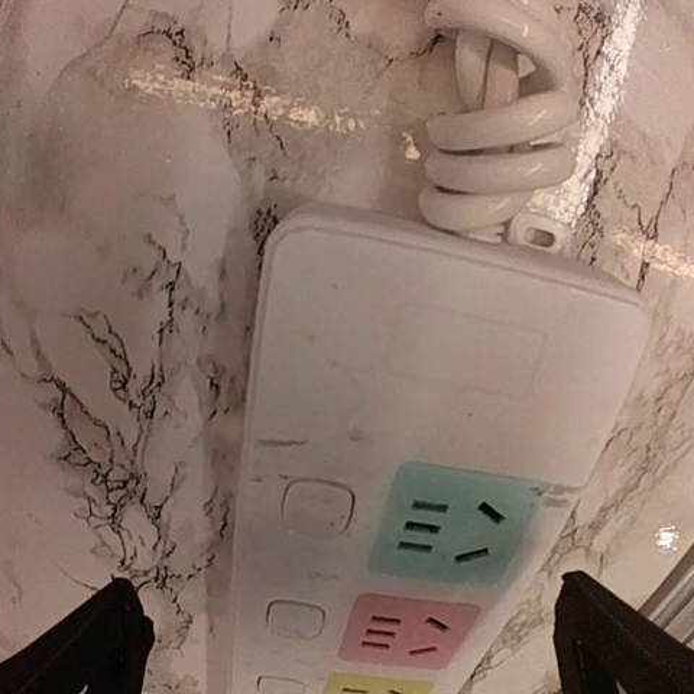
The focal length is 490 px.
Operator: Would taping a card over the left half of the image leave the blue cube socket mostly uncovered?
Robot: yes
Operator: If the robot grabbed at the view's centre and missed the blue cube socket, which way should the next attempt move, right or left?
Robot: right
